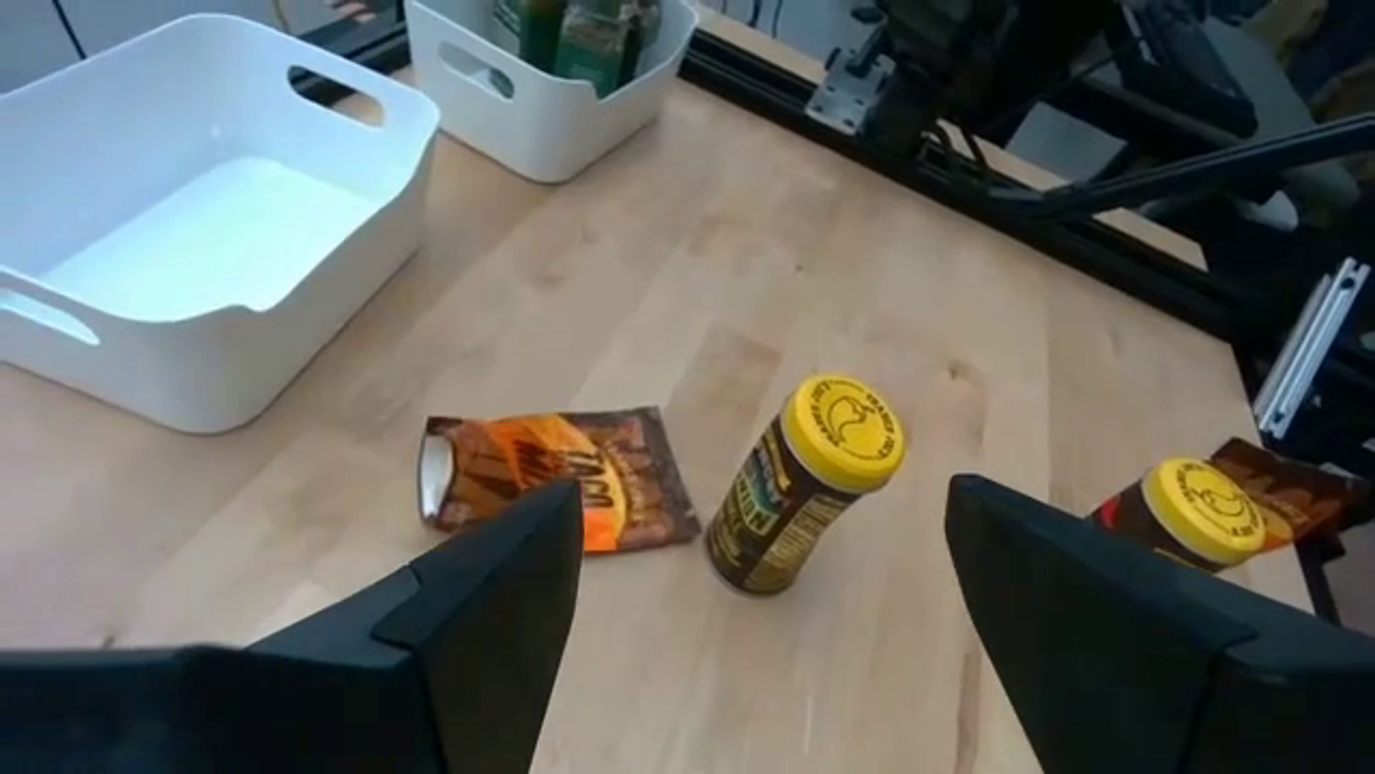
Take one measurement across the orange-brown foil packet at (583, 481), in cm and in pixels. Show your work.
True size ≈ 12.5 cm
Endpoints: (419, 490), (680, 477)
Size in the image = √((680 − 419)² + (490 − 477)²) = 261 px
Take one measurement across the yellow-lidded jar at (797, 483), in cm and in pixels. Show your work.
True size ≈ 4.3 cm
Endpoints: (754, 450), (839, 515)
Size in the image = √((839 − 754)² + (515 − 450)²) = 107 px
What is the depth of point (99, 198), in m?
0.330
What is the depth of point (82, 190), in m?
0.320
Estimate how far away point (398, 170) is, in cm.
38.6
